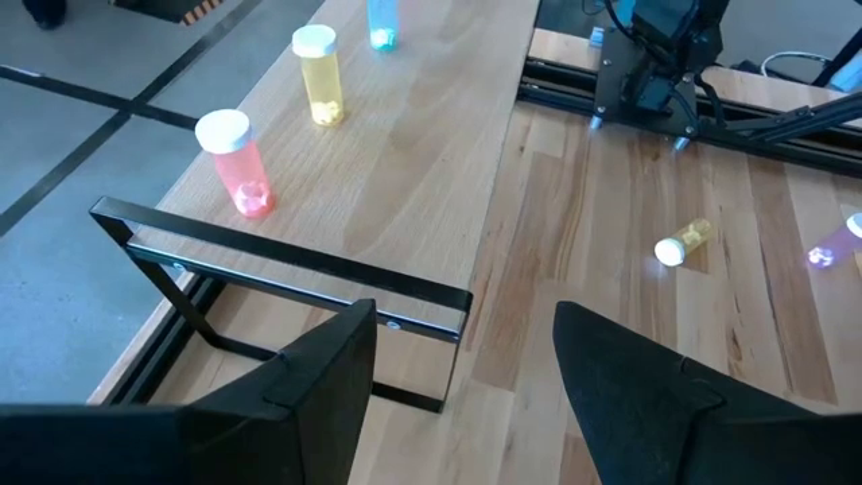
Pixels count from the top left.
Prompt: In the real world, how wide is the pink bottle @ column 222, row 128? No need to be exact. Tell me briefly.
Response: The real-world width of the pink bottle @ column 222, row 128 is close to 1 inch.

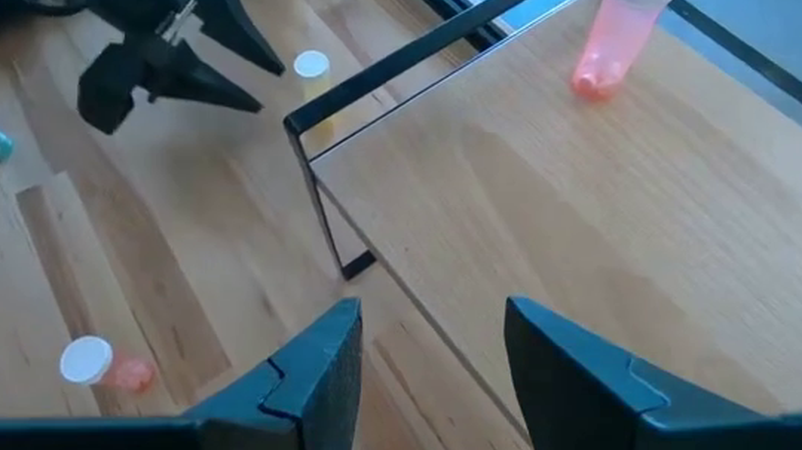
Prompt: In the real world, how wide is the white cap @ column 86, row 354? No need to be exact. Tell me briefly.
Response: The real-world width of the white cap @ column 86, row 354 is close to 1 inch.

